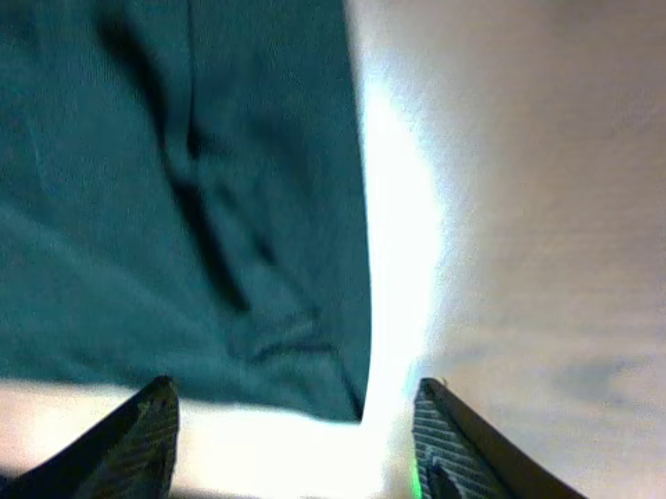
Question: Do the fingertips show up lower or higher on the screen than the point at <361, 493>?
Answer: Higher.

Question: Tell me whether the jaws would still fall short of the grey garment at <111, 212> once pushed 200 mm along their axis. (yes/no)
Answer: No.

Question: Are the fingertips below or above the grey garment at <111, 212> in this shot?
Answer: Below.

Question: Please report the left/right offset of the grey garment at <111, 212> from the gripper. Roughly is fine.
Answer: Left 92 mm.

